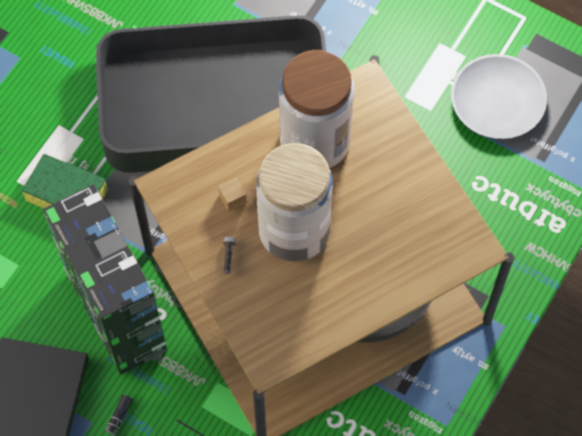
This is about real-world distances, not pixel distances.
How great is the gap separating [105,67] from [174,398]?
0.479m

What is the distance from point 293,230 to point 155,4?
0.600 m

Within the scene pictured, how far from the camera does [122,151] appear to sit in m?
1.946

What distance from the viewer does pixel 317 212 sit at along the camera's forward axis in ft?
5.263

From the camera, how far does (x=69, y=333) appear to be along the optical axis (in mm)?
1909

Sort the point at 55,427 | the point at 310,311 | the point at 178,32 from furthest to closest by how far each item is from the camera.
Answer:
1. the point at 178,32
2. the point at 55,427
3. the point at 310,311

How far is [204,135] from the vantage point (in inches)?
79.45

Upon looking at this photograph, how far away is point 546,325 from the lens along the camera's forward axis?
105.29 inches

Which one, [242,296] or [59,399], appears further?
[59,399]

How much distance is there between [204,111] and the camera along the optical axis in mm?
2033

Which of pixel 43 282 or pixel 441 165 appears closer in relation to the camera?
pixel 441 165

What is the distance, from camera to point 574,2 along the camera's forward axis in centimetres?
294.3

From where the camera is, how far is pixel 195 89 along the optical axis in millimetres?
2046

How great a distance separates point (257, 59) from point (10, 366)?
0.538m

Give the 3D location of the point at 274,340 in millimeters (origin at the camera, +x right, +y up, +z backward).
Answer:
(-19, -136, -1678)

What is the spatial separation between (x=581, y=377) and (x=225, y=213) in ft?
3.627

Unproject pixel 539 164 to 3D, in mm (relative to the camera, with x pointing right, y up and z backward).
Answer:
(330, 70, -2003)
